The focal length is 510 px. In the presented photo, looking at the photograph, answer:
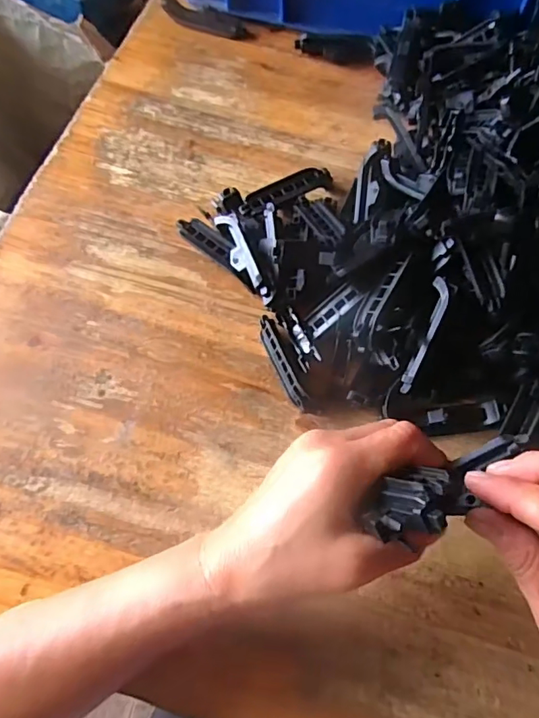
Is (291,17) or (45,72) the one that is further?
(45,72)

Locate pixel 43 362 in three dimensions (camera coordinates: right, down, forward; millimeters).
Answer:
(-148, 4, 356)

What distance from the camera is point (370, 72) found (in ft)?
1.465

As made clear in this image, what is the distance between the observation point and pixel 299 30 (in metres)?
0.470

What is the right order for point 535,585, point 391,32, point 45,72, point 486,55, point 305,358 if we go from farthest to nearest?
point 45,72, point 391,32, point 486,55, point 305,358, point 535,585

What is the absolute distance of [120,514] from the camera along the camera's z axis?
1.020ft

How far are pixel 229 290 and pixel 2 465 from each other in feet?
0.600

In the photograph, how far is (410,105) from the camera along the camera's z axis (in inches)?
15.60

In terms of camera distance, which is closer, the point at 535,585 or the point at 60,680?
the point at 535,585

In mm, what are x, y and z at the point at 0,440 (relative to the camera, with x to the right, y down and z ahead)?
(-167, 52, 337)

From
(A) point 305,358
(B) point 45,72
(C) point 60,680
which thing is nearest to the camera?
(C) point 60,680

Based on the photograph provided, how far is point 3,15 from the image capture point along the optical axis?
69.3 cm

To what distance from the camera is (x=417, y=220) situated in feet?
1.017

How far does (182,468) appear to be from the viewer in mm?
321

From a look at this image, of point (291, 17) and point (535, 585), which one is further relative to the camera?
point (291, 17)

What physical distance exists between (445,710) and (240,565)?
15.2 cm

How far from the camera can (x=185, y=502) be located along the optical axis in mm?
313

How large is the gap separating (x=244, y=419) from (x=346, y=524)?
0.133m

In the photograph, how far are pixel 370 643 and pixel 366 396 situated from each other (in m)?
0.143

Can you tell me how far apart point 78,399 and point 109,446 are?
0.129 feet

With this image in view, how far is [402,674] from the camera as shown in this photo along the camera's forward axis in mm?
268

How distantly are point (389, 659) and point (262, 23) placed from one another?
0.513 m

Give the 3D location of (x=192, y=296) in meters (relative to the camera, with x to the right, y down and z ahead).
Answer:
(-0.053, -0.043, 0.370)
